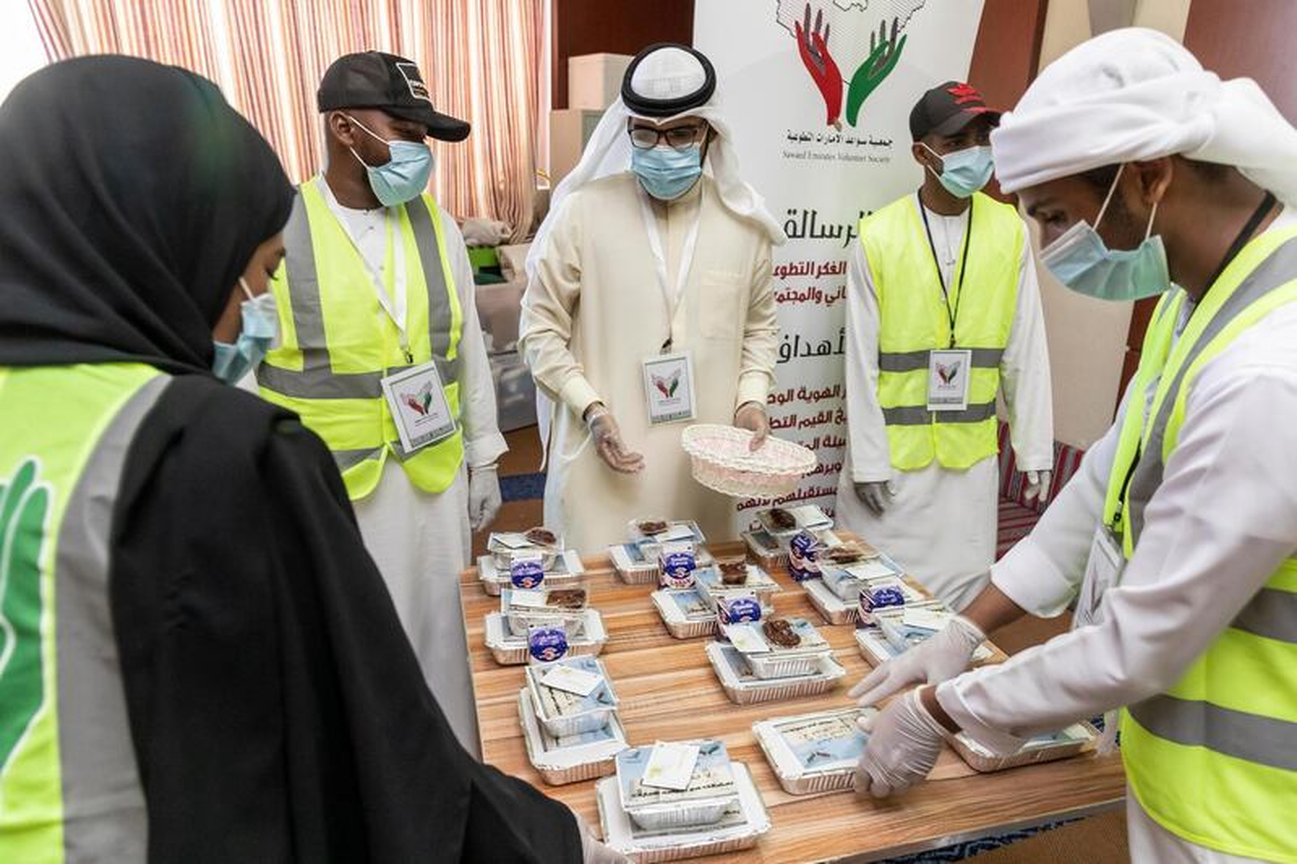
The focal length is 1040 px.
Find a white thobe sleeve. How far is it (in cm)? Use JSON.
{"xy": [474, 362], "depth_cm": 206.0}
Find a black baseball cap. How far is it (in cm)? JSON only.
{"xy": [386, 91], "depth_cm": 177.5}
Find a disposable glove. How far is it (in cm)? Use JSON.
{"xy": [923, 662], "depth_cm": 133.8}
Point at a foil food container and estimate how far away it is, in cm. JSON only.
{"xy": [684, 842], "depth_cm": 110.4}
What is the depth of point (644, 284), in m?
1.99
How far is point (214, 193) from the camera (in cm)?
85.8
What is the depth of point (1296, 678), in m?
0.97
